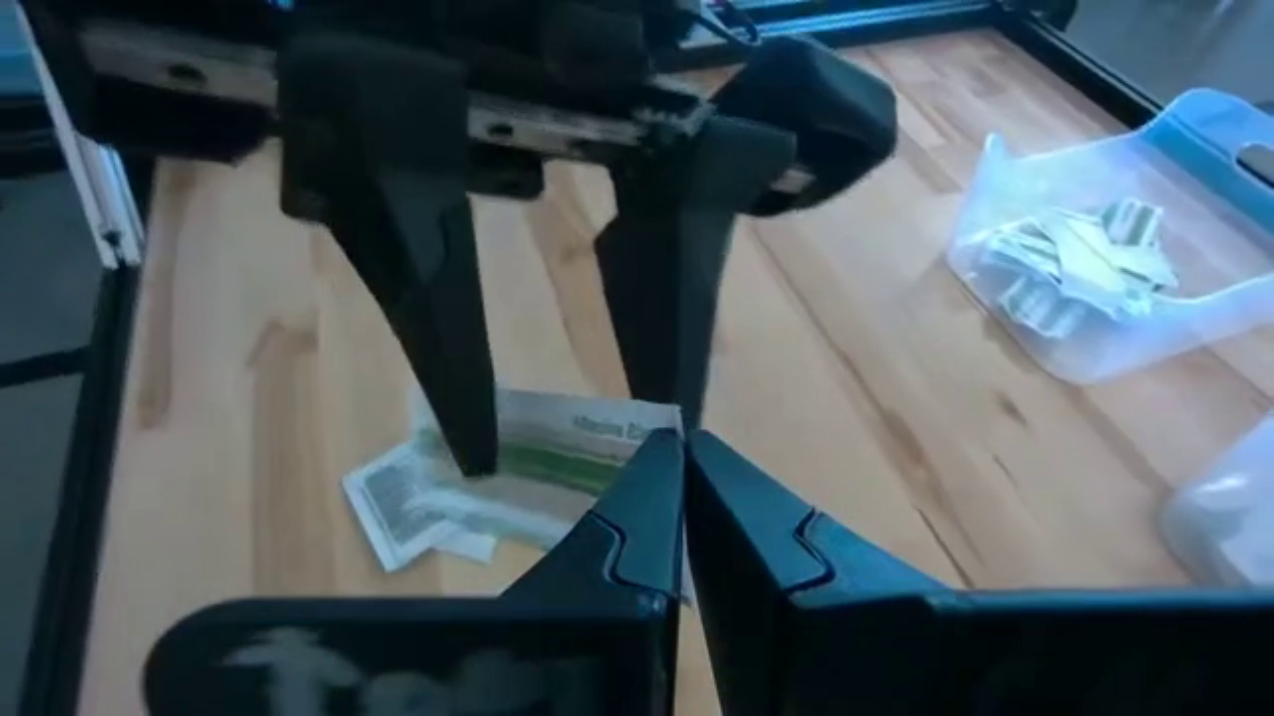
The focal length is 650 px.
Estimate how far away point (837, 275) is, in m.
0.408
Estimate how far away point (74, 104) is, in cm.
11.9
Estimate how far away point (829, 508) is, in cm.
31.2
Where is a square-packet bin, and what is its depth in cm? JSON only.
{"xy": [1165, 166], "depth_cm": 43.8}
